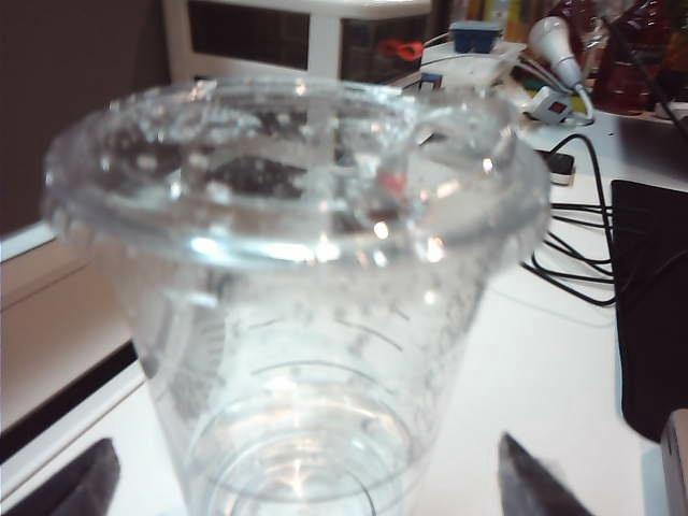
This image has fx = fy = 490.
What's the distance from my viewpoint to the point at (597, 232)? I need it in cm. 40.6 centimeters
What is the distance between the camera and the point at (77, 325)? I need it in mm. 267 millimeters
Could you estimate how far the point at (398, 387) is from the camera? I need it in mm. 242 millimeters
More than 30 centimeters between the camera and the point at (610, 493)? no
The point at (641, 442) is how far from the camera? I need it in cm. 22.1 centimeters
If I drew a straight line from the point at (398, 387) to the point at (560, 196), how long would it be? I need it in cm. 31.6 centimeters
